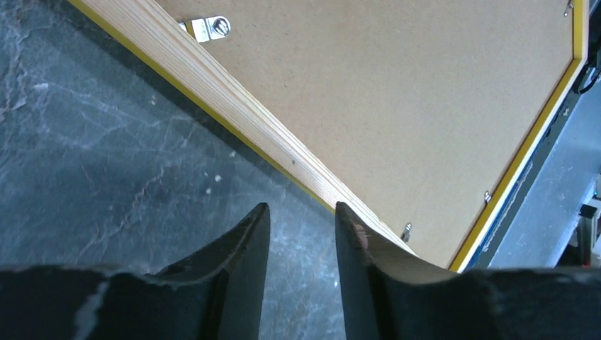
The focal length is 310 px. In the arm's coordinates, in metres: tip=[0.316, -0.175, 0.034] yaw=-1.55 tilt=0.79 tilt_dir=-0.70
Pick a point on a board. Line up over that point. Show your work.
Board: pixel (407, 90)
Where the gripper would land: (275, 192)
Offset right in the image ≈ 0.098 m
Offset up in the image ≈ 0.052 m
Image right, in the arm's axes = (cos(yaw), sin(yaw)) = (cos(-1.55), sin(-1.55)) = (0.021, -1.000)
Image up, in the arm's axes = (-sin(yaw), cos(yaw)) = (1.000, 0.021)
Move = offset right × image right + offset up × image up = 0.098 × (0.021, -1.000) + 0.052 × (1.000, 0.021) = (0.054, -0.097) m
Target = tip + move = (0.316, -0.175) + (0.054, -0.097) = (0.370, -0.272) m
Distance to move = √(0.054² + (-0.097)²) = 0.111 m
Already lined up (within 0.02 m)? 0.111 ≥ 0.02, so no
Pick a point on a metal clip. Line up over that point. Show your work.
Metal clip: pixel (209, 28)
Where the gripper would land: (275, 192)
Offset right in the image ≈ -0.033 m
Offset up in the image ≈ 0.080 m
Image right, in the arm's axes = (cos(yaw), sin(yaw)) = (cos(-1.55), sin(-1.55)) = (0.021, -1.000)
Image up, in the arm's axes = (-sin(yaw), cos(yaw)) = (1.000, 0.021)
Move = offset right × image right + offset up × image up = -0.033 × (0.021, -1.000) + 0.080 × (1.000, 0.021) = (0.079, 0.035) m
Target = tip + move = (0.316, -0.175) + (0.079, 0.035) = (0.395, -0.140) m
Distance to move = √(0.079² + 0.035²) = 0.086 m
Already lined up (within 0.02 m)? 0.086 ≥ 0.02, so no
